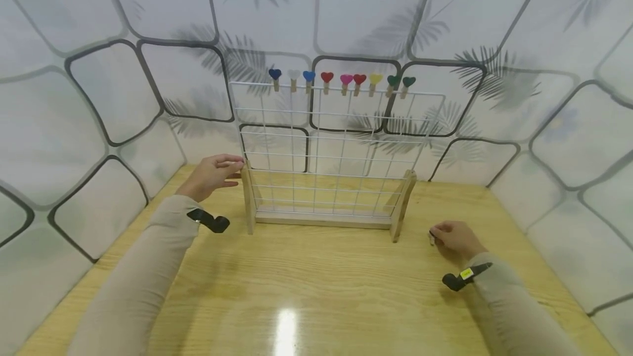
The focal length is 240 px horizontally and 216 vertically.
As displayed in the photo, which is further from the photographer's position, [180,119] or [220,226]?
[180,119]

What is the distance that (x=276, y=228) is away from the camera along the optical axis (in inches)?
23.10

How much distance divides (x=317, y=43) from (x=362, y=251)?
1.660 ft

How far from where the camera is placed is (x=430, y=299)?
470mm

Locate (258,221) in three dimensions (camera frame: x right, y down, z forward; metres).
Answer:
(-0.143, 0.123, 0.598)

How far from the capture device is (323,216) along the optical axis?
1.955ft

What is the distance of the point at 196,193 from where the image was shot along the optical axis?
16.03 inches

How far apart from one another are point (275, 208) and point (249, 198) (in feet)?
0.309

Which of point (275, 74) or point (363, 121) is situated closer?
point (275, 74)

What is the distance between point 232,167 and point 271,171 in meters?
0.269

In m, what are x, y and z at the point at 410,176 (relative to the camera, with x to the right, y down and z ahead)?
(0.196, -0.002, 0.492)

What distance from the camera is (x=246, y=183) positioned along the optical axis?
50.1cm

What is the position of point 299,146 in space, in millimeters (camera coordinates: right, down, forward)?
(-46, -100, 677)

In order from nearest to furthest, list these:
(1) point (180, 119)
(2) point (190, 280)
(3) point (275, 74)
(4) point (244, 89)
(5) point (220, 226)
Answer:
(3) point (275, 74)
(5) point (220, 226)
(2) point (190, 280)
(4) point (244, 89)
(1) point (180, 119)

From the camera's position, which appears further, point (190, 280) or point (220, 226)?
point (190, 280)

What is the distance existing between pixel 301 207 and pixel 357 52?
0.403 meters

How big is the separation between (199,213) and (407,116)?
1.733ft

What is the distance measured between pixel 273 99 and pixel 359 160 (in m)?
0.311

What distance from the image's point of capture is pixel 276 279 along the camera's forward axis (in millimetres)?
480

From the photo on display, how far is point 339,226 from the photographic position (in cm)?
59.5

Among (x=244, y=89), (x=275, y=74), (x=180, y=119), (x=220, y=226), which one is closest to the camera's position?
(x=275, y=74)

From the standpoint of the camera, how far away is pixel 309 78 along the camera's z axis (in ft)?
1.177

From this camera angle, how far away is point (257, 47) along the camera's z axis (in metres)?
0.494
